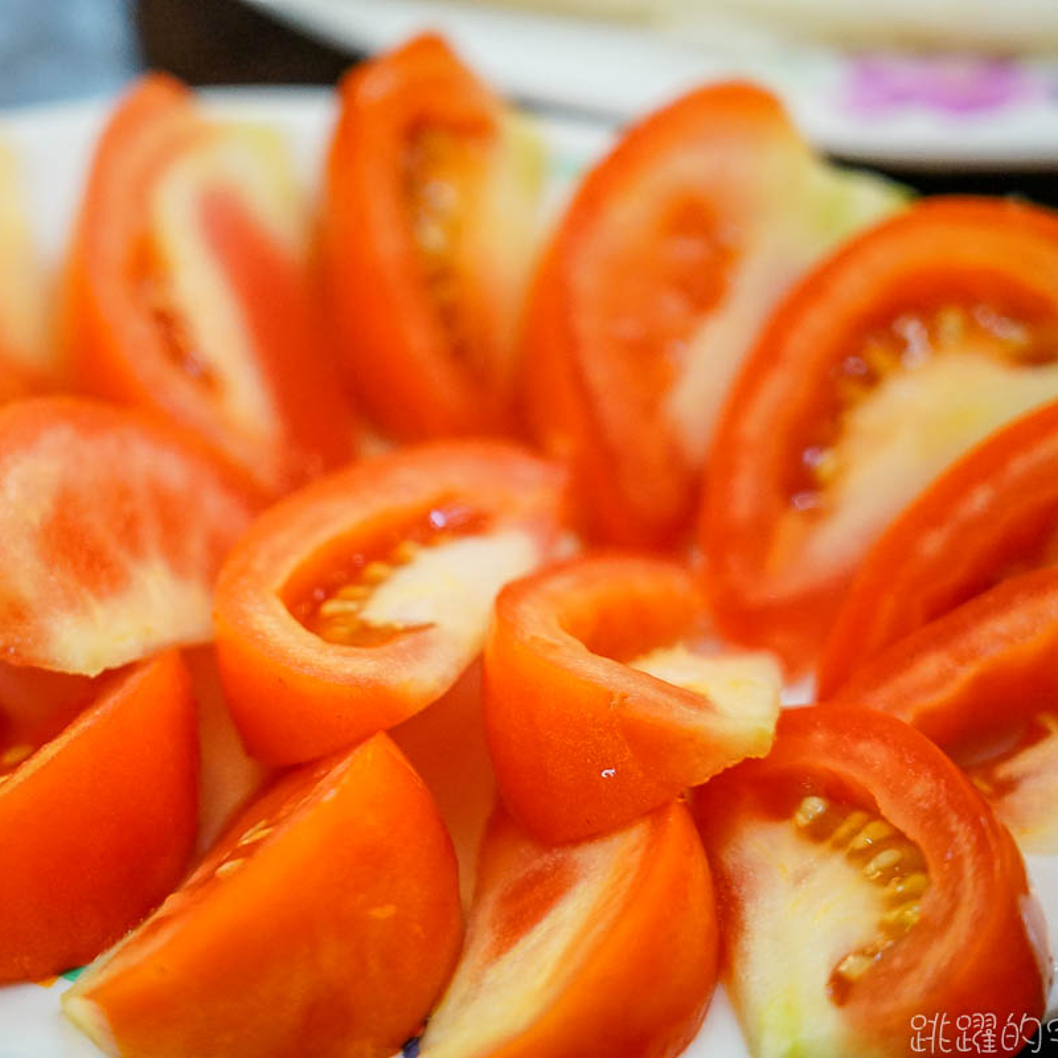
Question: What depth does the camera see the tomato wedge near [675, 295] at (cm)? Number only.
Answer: 26.7

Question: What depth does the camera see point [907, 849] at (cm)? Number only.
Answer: 21.0

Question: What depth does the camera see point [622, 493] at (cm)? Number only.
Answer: 25.9

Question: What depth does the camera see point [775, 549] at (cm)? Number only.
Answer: 25.0

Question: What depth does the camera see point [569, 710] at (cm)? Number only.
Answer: 21.2

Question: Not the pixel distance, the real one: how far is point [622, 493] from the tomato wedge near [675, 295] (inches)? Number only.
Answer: 1.1

